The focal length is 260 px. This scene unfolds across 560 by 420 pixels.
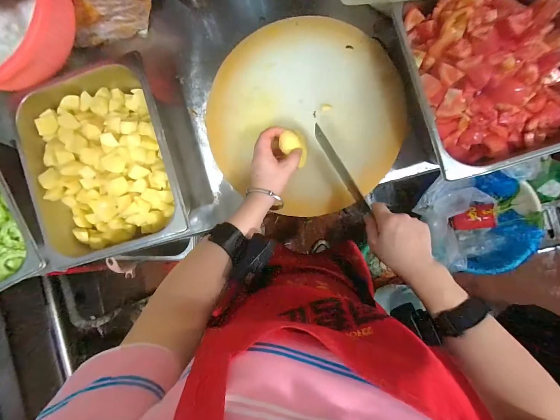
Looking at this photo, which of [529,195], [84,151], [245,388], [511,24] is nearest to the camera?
[245,388]

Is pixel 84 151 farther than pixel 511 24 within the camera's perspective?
Yes

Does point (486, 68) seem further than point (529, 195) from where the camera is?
No

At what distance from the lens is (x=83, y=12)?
0.434m

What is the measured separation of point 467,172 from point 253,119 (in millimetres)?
343

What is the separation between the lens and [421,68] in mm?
410

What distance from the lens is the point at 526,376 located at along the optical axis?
280mm

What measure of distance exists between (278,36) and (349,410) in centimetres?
52.4

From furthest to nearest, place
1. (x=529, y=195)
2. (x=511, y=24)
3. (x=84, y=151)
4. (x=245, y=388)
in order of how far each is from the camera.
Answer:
1. (x=529, y=195)
2. (x=84, y=151)
3. (x=511, y=24)
4. (x=245, y=388)

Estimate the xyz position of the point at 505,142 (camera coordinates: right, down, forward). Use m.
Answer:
(0.341, -0.102, 0.399)

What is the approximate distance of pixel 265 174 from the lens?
395 millimetres

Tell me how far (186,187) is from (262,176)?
0.685 feet

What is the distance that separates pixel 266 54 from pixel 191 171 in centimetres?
26.5

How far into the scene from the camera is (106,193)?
446mm

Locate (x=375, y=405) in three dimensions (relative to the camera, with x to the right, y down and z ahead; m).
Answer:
(0.064, 0.131, 0.176)

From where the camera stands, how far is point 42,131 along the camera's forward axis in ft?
1.518

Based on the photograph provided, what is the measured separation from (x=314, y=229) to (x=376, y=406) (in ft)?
0.990

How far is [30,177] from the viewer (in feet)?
1.472

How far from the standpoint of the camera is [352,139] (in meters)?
0.470

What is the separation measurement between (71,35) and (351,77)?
0.468 metres

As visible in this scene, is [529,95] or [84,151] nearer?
[529,95]

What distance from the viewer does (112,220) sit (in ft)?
1.546

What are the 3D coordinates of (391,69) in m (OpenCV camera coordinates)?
(0.182, -0.229, 0.430)
